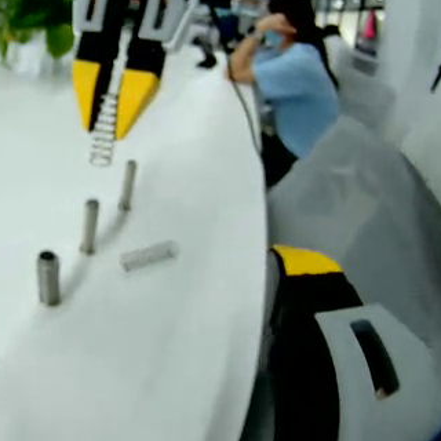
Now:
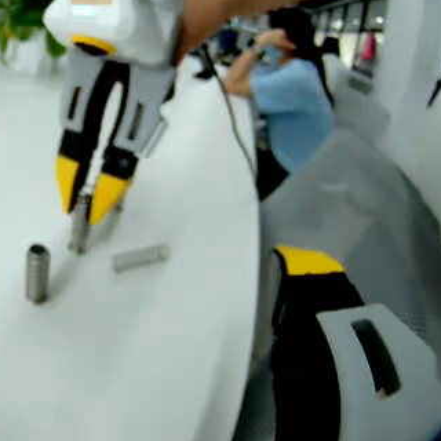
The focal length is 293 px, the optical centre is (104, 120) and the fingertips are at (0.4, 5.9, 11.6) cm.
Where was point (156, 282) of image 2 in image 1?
[166, 280]
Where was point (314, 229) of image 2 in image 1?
[322, 217]
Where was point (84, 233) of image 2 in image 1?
[94, 235]
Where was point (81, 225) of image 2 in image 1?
[90, 228]
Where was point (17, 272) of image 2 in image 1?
[28, 278]
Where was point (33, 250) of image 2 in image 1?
[43, 256]
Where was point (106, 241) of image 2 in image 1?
[116, 241]
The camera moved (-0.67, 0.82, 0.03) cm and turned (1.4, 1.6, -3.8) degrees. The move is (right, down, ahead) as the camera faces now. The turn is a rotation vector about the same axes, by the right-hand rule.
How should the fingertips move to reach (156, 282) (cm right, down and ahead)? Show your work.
Same point in image 1: (166, 280)
Lens distortion: too large to triangulate
Depth by eye ≈ 22.2 cm
Right of the camera ≈ 4.4 cm
Down from the camera ≈ 13.9 cm
Offset = (right, down, depth) − fingertips = (4.4, 13.9, 22.2) − (0.4, 5.9, 11.6) = (4.0, 8.0, 10.6) cm
Would the fingertips close on that exact spot? no
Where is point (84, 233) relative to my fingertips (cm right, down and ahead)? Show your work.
Same point in image 1: (94, 235)
Lens distortion: small
With the camera's turn undone = (94, 235) rotated by (-1.4, -1.6, 3.8) degrees = (78, 242)
Disparity in y = 242 − 233 = 9 px, too small to triangulate
Depth by eye ≈ 23.6 cm
Right of the camera ≈ -1.7 cm
Down from the camera ≈ 9.6 cm
Offset = (right, down, depth) − fingertips = (-1.7, 9.6, 23.6) − (0.4, 5.9, 11.6) = (-2.1, 3.7, 12.0) cm
Would the fingertips close on that exact spot? no
